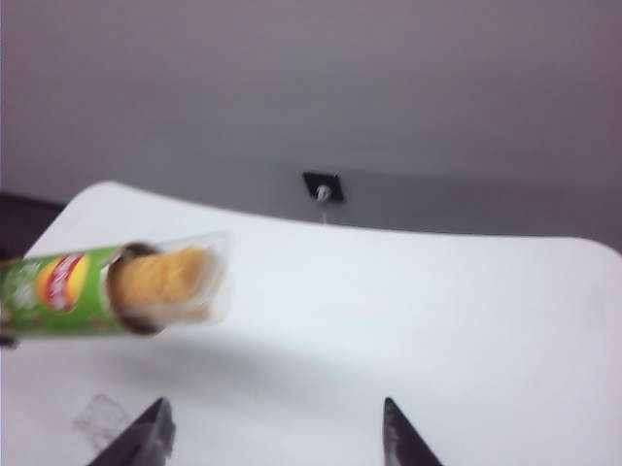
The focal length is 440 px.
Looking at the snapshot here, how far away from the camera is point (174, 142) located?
3.559ft

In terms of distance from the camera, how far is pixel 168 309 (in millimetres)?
277

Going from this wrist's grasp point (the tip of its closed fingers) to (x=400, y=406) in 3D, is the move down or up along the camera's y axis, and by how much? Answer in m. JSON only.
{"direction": "down", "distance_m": 0.114}

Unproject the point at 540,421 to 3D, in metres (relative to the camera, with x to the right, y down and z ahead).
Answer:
(0.178, 0.151, 0.352)

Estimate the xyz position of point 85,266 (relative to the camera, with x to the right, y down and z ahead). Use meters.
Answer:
(-0.151, 0.023, 0.290)

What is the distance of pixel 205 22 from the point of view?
2.495 feet

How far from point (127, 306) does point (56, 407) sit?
0.263 metres

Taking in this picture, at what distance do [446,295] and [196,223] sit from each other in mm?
330

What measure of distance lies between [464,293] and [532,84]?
15.20 inches

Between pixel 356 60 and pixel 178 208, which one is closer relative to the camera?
pixel 178 208

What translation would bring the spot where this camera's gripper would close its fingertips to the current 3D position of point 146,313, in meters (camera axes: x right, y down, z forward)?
(-0.099, 0.015, 0.185)

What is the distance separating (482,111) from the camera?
71.1cm

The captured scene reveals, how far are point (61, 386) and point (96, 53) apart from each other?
2.376 feet

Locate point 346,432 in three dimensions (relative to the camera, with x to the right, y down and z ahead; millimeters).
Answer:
(25, 172, 379)

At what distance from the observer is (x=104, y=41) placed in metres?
0.883

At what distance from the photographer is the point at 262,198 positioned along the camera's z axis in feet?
3.784

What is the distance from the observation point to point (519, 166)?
77.7cm

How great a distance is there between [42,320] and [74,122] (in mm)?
1046

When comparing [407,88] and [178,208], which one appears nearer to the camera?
[178,208]

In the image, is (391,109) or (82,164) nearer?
(391,109)

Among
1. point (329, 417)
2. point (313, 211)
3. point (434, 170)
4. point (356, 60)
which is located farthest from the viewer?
point (313, 211)

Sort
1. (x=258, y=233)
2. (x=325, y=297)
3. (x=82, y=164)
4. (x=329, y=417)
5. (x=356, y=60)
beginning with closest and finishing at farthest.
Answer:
(x=329, y=417) → (x=325, y=297) → (x=258, y=233) → (x=356, y=60) → (x=82, y=164)

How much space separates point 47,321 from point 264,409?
200mm

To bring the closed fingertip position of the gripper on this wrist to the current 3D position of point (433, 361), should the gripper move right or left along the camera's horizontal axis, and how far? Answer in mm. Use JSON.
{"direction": "right", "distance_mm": 115}

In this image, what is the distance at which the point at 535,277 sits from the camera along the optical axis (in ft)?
1.408

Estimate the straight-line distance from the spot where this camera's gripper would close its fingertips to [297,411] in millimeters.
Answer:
328

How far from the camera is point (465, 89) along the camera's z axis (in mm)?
690
